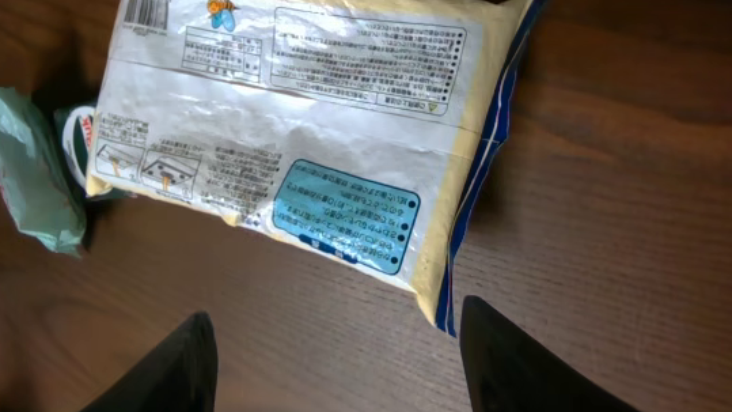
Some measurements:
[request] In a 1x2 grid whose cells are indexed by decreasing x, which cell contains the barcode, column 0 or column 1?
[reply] column 1
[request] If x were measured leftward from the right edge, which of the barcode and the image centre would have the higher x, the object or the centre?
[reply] the object
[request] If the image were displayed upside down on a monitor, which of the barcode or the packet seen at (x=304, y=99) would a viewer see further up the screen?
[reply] the packet
